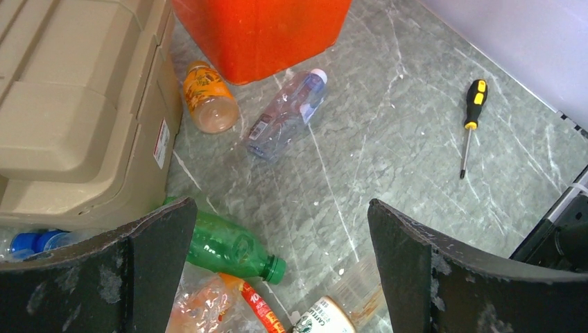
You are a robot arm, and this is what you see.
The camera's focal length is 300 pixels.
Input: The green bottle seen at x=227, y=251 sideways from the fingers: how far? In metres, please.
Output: 0.066 metres left
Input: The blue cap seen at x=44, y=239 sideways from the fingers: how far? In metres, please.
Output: 0.270 metres left
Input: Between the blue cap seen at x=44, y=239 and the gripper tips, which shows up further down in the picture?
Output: the blue cap seen at x=44, y=239
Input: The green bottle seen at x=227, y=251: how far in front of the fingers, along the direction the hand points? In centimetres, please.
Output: 5.4 centimetres
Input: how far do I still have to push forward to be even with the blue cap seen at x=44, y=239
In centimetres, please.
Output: 6.2 centimetres
